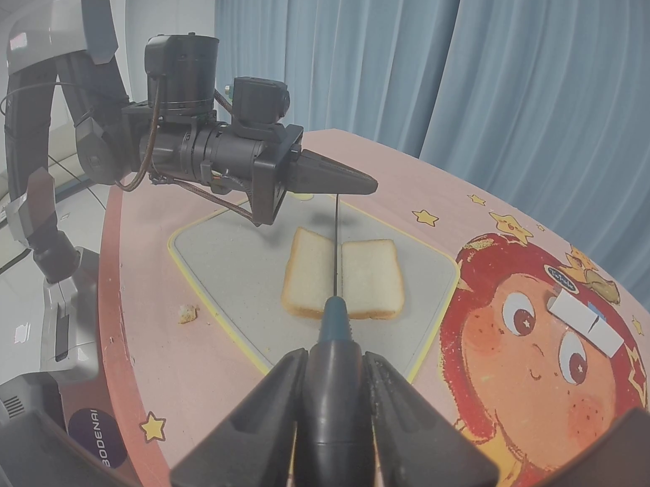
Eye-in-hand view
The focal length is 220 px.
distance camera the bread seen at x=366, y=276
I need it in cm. 17.7 cm
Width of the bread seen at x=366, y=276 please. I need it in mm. 52 mm
